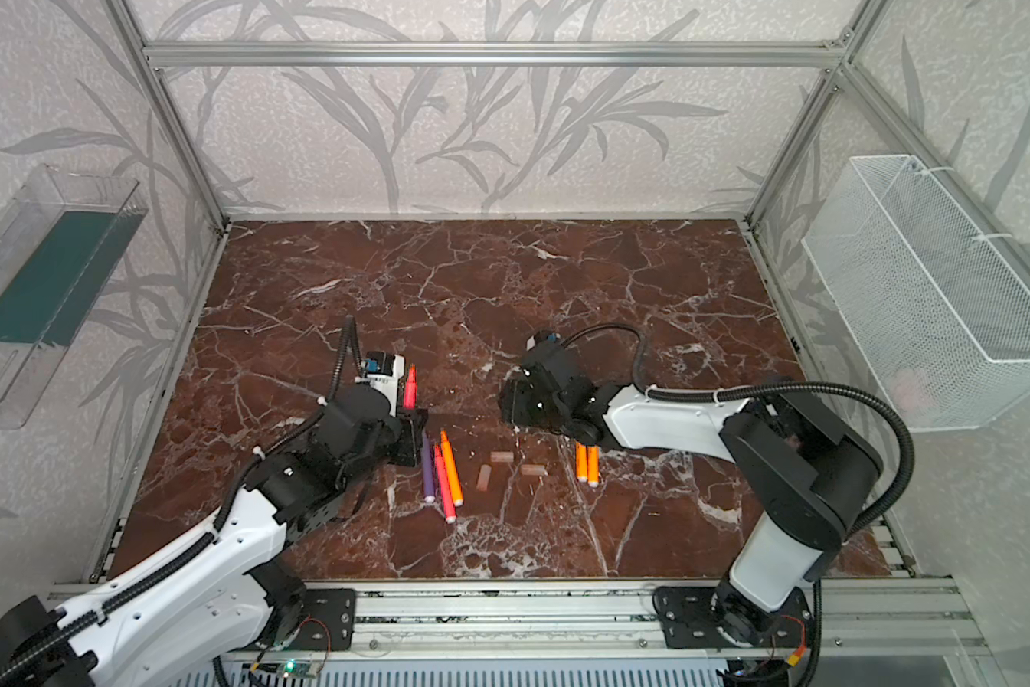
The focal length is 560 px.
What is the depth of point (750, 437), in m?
0.484
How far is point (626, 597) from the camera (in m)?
0.785
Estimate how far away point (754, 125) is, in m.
1.112
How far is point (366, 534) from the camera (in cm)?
82.7
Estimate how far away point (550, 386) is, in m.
0.748
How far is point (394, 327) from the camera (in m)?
1.060
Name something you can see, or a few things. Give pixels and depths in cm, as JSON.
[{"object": "aluminium base rail", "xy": [467, 620], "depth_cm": 76.6}, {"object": "green circuit board", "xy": [288, 675], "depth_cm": 71.9}]
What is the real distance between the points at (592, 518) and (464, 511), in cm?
19.1
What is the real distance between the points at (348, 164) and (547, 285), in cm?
48.1
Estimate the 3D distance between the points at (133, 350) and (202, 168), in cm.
39.0
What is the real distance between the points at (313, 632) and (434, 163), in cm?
83.2
